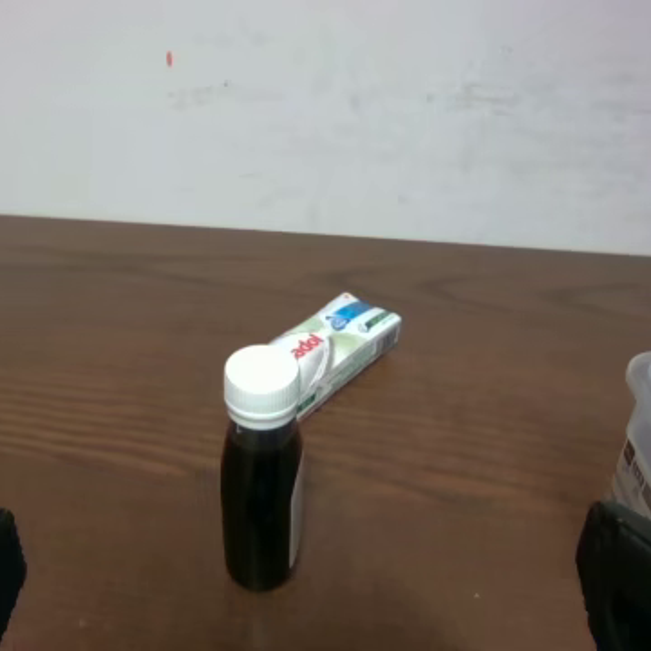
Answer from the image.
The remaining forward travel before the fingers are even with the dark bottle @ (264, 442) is 12 centimeters.
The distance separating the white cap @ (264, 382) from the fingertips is 13 centimeters.
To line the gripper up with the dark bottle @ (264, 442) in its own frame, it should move 1 centimeter left and 7 centimeters down.
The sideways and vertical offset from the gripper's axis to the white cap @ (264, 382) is 1 centimeter left and 5 centimeters down.
